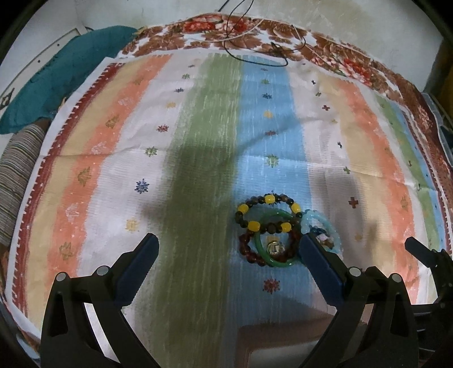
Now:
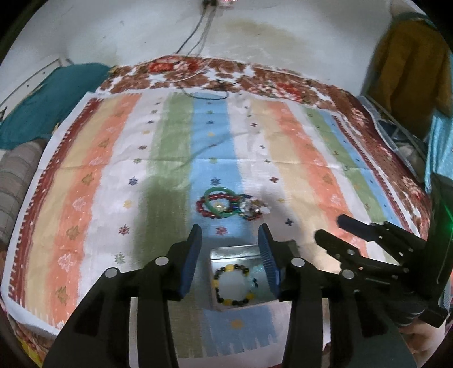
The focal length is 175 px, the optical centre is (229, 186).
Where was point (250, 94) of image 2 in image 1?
[315, 66]
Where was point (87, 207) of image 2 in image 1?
[81, 220]
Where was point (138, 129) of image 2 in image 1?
[161, 101]
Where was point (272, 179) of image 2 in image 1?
[351, 201]
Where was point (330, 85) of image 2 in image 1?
[396, 73]
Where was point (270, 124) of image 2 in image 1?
[344, 110]
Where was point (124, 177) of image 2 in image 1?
[130, 179]
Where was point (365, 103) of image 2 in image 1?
[429, 102]
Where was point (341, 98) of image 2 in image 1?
[408, 91]
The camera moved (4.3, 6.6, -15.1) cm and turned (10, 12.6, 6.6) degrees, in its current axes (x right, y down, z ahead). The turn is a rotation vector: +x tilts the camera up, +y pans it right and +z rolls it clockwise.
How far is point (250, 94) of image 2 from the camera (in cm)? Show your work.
Same point in image 1: (315, 66)
Lens distortion: too large to triangulate
Depth by eye: about 69.1 cm
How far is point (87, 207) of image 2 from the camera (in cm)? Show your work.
Same point in image 1: (81, 220)
Lens distortion: too large to triangulate
Depth by eye: about 27.8 cm
